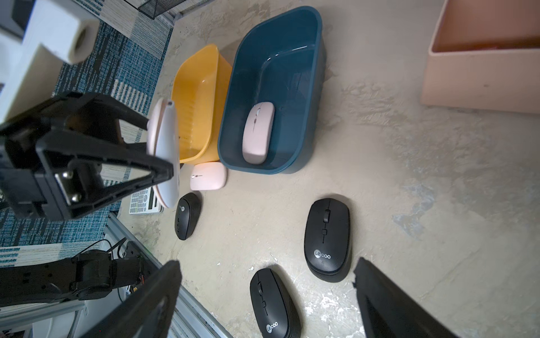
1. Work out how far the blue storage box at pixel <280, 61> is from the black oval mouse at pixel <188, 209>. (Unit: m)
About 0.344 m
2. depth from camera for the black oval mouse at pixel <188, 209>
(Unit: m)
About 0.408 m
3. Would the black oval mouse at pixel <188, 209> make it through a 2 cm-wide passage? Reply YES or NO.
NO
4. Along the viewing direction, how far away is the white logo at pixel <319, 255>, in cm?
About 24.0 cm
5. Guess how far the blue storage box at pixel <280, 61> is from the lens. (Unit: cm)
About 38.0 cm
